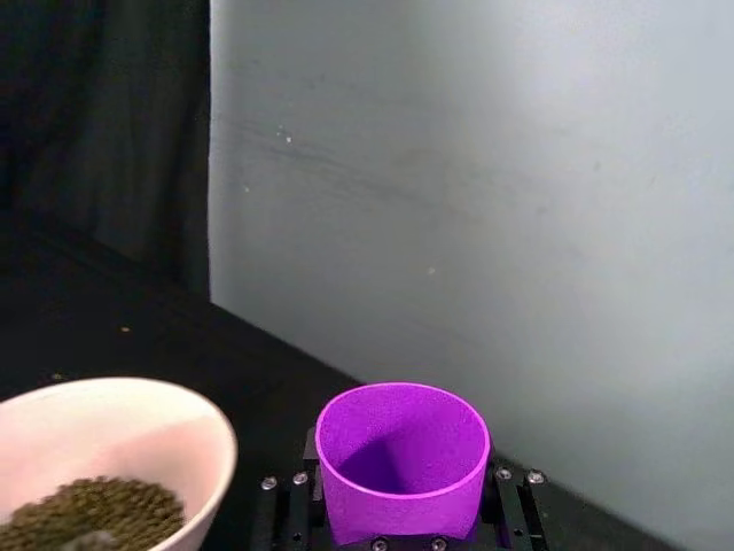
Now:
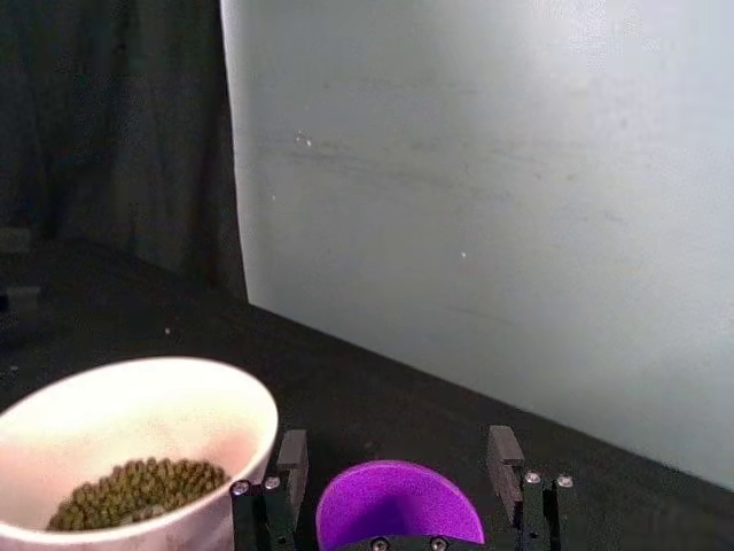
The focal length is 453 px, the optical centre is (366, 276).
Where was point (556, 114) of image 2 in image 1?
[535, 147]
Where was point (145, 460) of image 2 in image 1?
[92, 479]
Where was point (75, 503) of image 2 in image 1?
[14, 526]
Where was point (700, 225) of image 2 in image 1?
[654, 272]
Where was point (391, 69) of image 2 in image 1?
[380, 78]
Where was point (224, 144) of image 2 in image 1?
[201, 129]
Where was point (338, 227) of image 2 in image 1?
[310, 228]
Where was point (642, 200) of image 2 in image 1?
[605, 241]
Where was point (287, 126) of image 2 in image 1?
[268, 119]
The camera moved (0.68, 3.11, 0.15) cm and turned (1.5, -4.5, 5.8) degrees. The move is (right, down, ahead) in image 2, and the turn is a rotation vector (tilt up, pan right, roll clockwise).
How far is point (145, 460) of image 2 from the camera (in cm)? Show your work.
In image 1: (92, 479)
Lens distortion: small
Without the rotation = (92, 479) rotated by (-1.5, 4.5, -5.8) degrees = (157, 509)
Shift in y = 509 - 460 = 49 px
Pixels from centre = 509 - 276 = 233 px
Depth = (focal length · move down - pixels from centre · move ahead) / shift = (453 · 3.11 - 233 · 0.15) / 49 = (1408.83 - 34.95) / 49 = 1373.88 / 49 = 28.0 cm
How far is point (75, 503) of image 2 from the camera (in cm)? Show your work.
In image 1: (14, 526)
Lens distortion: small
Without the rotation = (14, 526) rotated by (-1.5, 4.5, -5.8) degrees = (89, 559)
Shift in y = 559 - 503 = 56 px
Pixels from centre = 559 - 276 = 283 px
Depth = (focal length · move down - pixels from centre · move ahead) / shift = (453 · 3.11 - 283 · 0.15) / 56 = (1408.83 - 42.45) / 56 = 1366.38 / 56 = 24.4 cm
